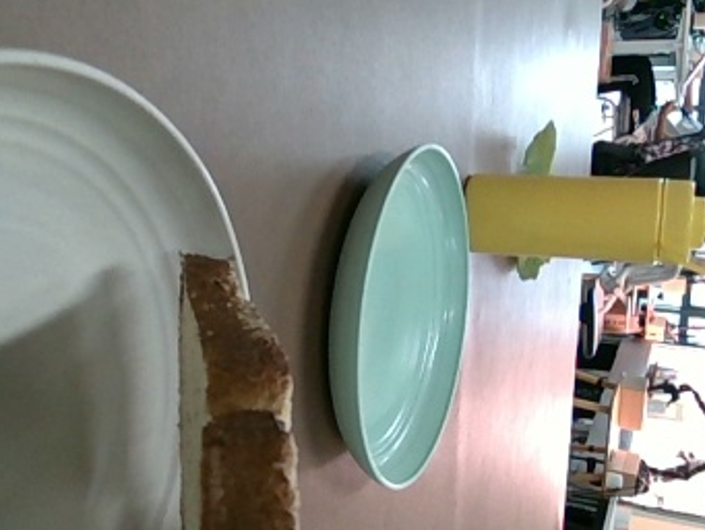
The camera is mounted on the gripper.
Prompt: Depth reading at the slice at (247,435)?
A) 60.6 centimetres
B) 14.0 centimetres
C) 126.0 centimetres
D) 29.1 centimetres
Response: B

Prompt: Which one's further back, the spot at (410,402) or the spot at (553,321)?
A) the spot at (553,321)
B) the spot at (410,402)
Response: A

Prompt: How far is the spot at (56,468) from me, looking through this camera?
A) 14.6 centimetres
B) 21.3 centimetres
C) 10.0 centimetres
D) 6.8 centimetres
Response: B

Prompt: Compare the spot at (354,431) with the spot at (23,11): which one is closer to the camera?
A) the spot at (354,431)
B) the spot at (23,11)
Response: B

